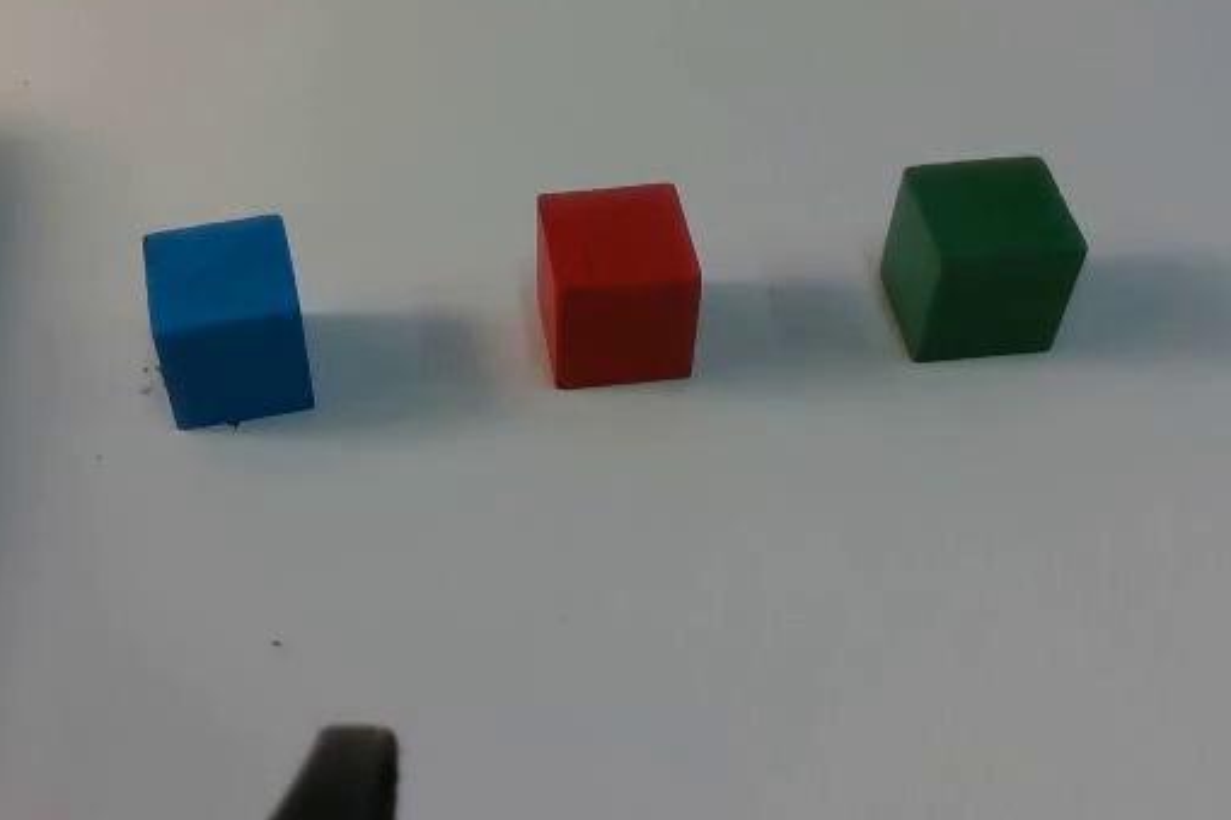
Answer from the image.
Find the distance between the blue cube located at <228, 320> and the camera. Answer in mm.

Somewhere near 485 mm.

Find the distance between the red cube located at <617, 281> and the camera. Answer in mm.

Somewhere near 491 mm.

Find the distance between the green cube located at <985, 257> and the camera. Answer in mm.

Somewhere near 484 mm.

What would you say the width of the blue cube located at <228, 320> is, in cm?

I'd say 4.9 cm.

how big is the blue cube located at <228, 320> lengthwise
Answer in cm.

around 7.0 cm

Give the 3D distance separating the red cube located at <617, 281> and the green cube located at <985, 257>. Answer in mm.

My estimate is 119 mm.

